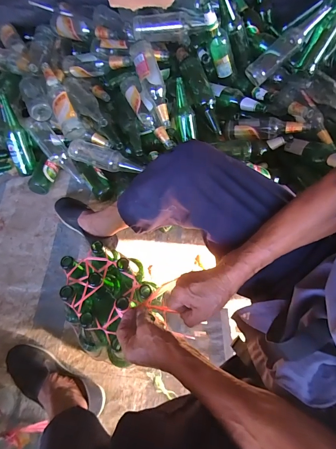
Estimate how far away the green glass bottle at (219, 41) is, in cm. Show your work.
Edges: (208, 3), (227, 78)
Real size ≈ 23.5 cm
Size in the image = √((227 - 208)² + (78 - 3)²) = 77 px
Focal length ≈ 260 px
Depth = focal length × real size / size in the image = 260 × 23.5 / 77 = 79.4 cm
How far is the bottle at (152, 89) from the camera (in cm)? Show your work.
Edges: (144, 40), (166, 128)
Real size ≈ 28.2 cm
Size in the image = √((166 - 144)² + (128 - 40)²) = 91 px
Depth = focal length × real size / size in the image = 260 × 28.2 / 91 = 80.6 cm
